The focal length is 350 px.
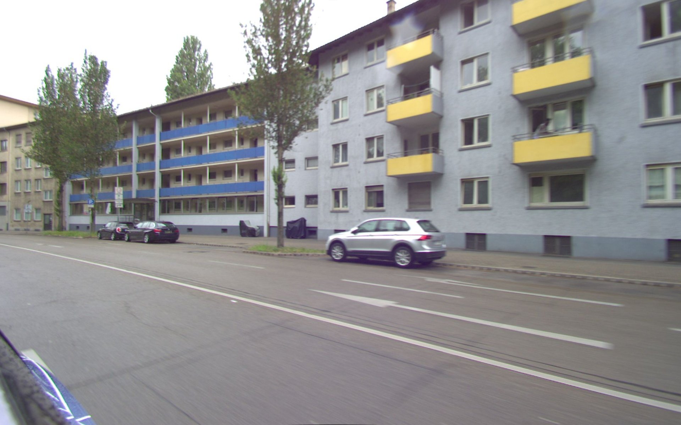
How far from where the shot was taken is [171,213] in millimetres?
35048

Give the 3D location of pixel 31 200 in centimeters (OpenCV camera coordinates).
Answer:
(-3722, -133, 4340)

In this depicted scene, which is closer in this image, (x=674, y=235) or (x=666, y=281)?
(x=666, y=281)

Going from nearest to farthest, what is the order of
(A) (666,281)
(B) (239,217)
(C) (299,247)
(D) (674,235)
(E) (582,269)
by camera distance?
(A) (666,281)
(E) (582,269)
(D) (674,235)
(C) (299,247)
(B) (239,217)

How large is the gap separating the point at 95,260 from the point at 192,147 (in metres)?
22.5

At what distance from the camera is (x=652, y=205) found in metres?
11.9

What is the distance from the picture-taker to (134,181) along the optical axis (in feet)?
117

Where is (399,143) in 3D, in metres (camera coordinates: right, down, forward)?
(3.38, -3.47, 18.74)

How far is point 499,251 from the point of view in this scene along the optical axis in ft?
49.8

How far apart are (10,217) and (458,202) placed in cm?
5533

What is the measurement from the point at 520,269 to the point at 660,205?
5447mm

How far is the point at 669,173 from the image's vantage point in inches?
460

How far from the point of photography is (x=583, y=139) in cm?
1238

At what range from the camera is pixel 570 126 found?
44.7ft

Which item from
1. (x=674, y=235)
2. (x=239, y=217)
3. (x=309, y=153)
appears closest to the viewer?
(x=674, y=235)

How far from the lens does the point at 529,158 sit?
13.5 metres

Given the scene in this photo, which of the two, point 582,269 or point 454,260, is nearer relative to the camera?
point 582,269

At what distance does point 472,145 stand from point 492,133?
98 centimetres

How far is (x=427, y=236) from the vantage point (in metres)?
11.0

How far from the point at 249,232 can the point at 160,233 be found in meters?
6.29

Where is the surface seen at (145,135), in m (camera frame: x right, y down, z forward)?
(-20.01, -7.77, 37.43)

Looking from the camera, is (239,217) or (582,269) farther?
(239,217)

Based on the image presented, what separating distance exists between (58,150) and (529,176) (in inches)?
1484
